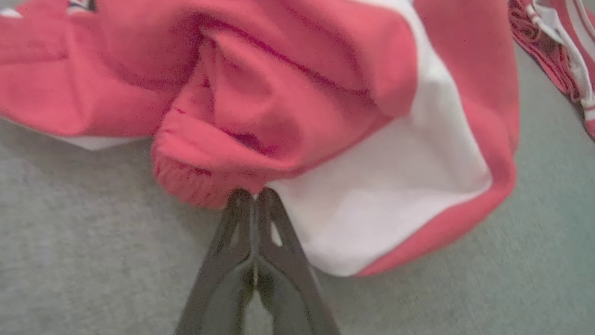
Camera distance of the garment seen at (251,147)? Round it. Depth: 9 cm.
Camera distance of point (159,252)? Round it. Depth: 10 cm.
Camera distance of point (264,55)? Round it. Depth: 9 cm.
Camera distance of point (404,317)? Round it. Depth: 14 cm.
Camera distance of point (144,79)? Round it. Depth: 10 cm.
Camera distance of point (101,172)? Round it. Depth: 11 cm.
